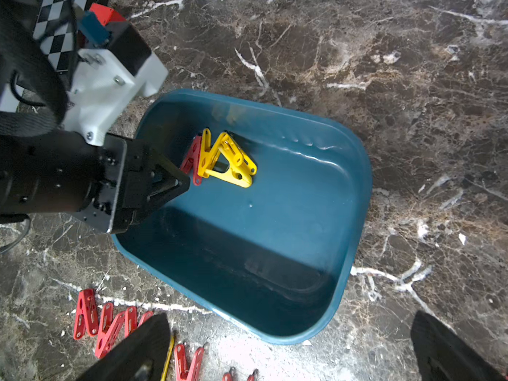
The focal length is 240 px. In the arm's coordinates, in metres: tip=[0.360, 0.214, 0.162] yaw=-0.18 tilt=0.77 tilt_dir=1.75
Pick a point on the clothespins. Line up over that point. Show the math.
Clothespins: pixel (207, 167)
Going straight down, the gripper lands at: (337, 282)
Offset right in the image ≈ -0.145 m
Offset up in the image ≈ 0.113 m
Image right, in the arm's axes = (cos(yaw), sin(yaw)) = (cos(-0.18), sin(-0.18)) = (0.984, -0.179)
Image up, in the arm's axes = (-sin(yaw), cos(yaw)) = (0.179, 0.984)
Move = offset right * image right + offset up * image up = -0.145 * (0.984, -0.179) + 0.113 * (0.179, 0.984) = (-0.122, 0.137) m
Target = tip + move = (0.360, 0.214) + (-0.122, 0.137) = (0.238, 0.351) m
Length of the move = sqrt((-0.122)^2 + 0.137^2) = 0.183 m
Lined up before the move (within 0.02 m)? 0.183 >= 0.02, so no
